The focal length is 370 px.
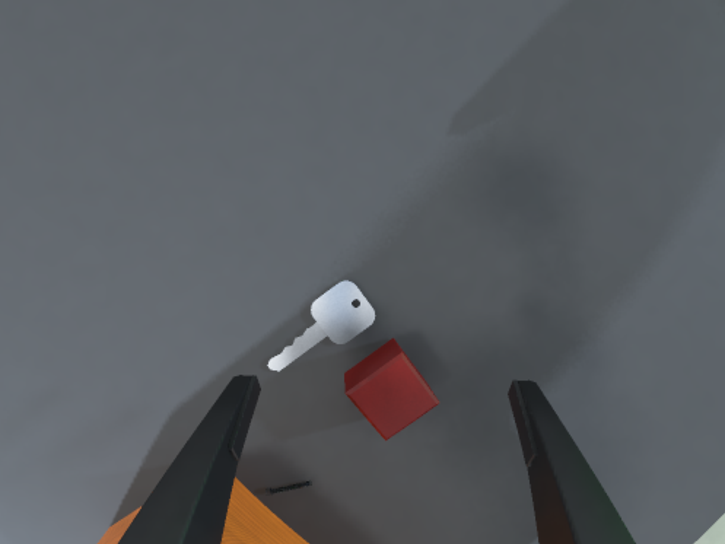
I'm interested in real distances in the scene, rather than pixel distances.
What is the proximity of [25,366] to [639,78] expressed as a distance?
45.2 cm

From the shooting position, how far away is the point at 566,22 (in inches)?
6.68

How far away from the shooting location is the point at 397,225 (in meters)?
0.17

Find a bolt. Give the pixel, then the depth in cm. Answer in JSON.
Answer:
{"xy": [286, 487], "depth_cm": 17.1}

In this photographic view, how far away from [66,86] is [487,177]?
0.845 ft

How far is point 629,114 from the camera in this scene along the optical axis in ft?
0.57

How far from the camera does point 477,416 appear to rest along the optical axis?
0.18 meters

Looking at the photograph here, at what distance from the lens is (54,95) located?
0.15 meters

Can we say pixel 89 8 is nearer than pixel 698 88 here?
Yes

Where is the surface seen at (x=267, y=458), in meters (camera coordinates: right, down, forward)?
(-0.052, 0.099, 0.173)

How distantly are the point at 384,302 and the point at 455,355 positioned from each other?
0.04 m

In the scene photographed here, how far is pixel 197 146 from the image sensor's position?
16.4 centimetres

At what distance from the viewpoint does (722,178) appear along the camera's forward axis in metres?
0.18

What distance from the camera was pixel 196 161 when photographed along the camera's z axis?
0.538 feet

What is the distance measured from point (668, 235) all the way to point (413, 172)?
177 millimetres

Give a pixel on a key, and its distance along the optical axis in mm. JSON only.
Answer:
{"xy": [330, 321], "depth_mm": 168}

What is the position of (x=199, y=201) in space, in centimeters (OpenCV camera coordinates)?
(-8.0, -3.5, 16.5)

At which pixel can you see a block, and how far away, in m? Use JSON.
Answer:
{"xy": [388, 390], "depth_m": 0.145}
